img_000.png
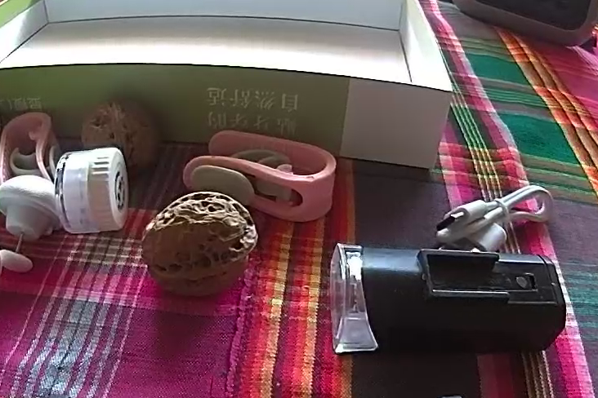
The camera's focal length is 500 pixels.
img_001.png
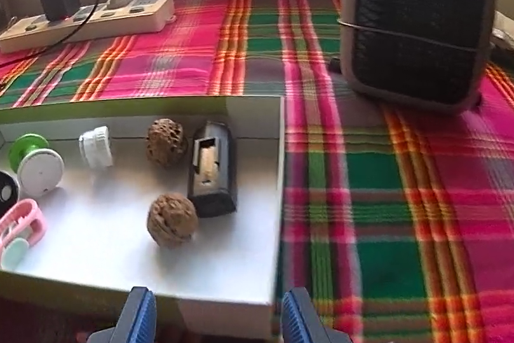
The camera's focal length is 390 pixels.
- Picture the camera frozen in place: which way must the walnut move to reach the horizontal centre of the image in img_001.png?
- Right.
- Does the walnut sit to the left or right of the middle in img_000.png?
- Left.
